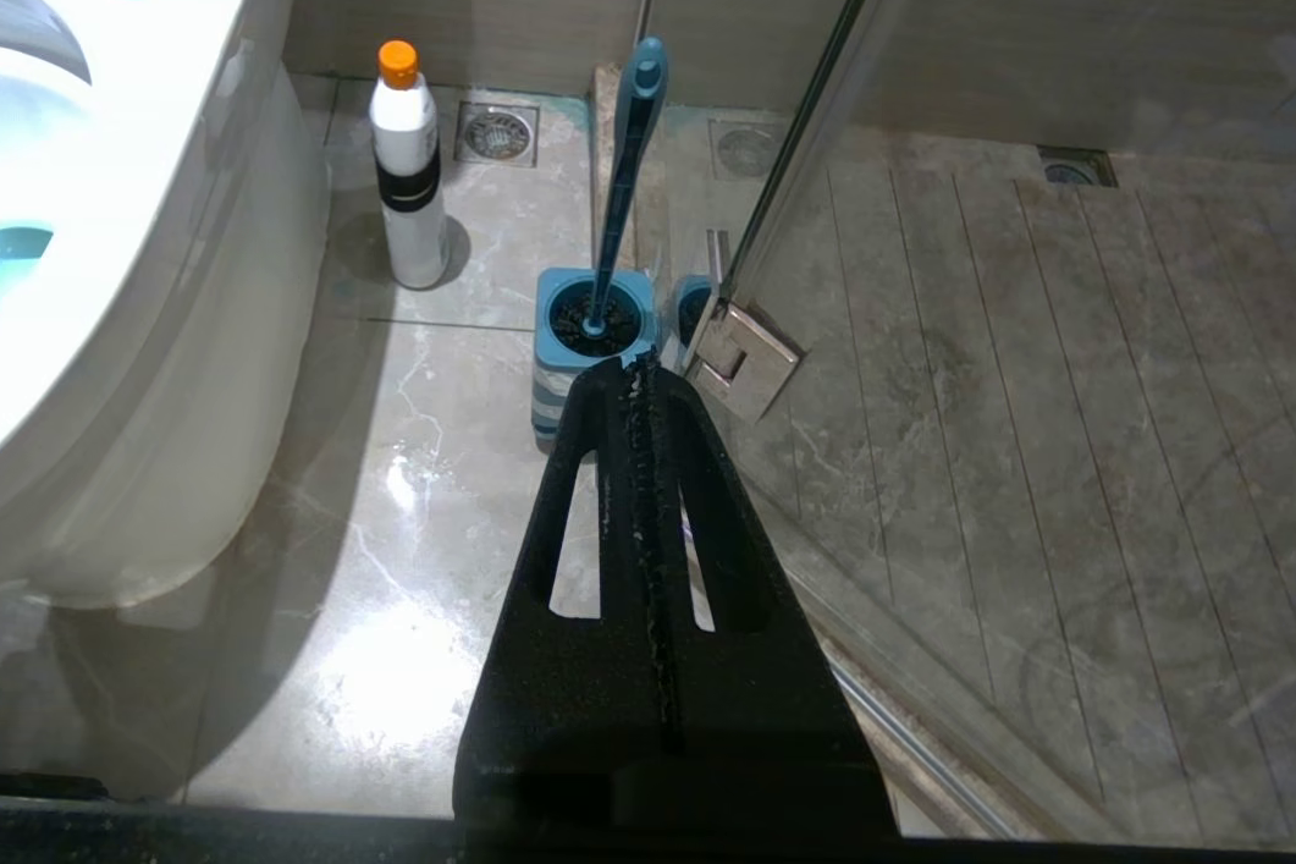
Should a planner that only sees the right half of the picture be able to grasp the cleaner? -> No.
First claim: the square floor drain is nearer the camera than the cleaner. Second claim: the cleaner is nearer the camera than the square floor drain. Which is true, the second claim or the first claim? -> The second claim.
